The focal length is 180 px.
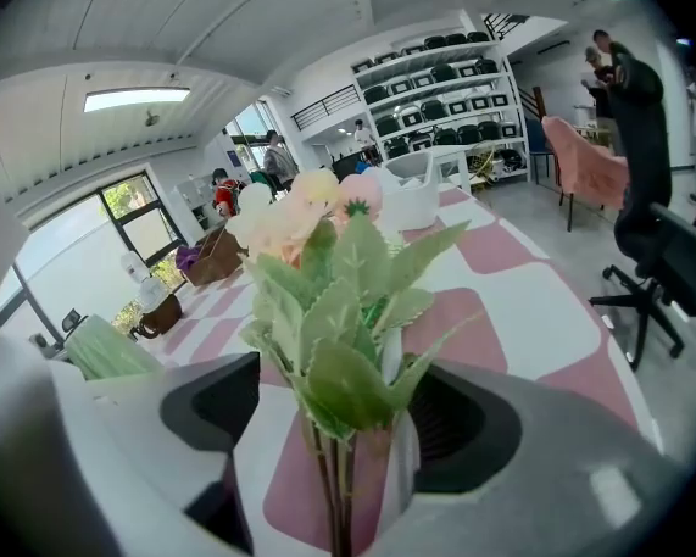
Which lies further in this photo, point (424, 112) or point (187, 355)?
point (424, 112)

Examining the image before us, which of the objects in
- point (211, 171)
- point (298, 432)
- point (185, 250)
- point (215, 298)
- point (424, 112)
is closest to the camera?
point (298, 432)

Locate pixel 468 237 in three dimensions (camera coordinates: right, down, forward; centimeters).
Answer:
(13.8, -4.5, 18.8)

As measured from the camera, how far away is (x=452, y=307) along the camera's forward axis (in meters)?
0.131

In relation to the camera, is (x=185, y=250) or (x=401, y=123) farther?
(x=401, y=123)

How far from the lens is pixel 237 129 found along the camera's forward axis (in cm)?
369.8

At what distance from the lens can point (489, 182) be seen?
6.346 feet

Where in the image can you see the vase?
(101, 349)

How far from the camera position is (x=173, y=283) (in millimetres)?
2483

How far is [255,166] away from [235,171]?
3.542ft

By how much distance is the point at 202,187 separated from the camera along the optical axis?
7.770 ft

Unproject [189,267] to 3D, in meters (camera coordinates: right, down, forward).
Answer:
(-0.445, -0.024, 0.412)

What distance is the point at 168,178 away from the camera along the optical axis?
2090mm

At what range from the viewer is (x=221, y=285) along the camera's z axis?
0.376 m

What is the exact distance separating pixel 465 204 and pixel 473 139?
8.779 ft

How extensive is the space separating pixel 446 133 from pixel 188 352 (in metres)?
2.940

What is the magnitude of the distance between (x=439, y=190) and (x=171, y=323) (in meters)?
0.642

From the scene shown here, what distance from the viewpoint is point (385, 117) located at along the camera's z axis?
177.7 centimetres
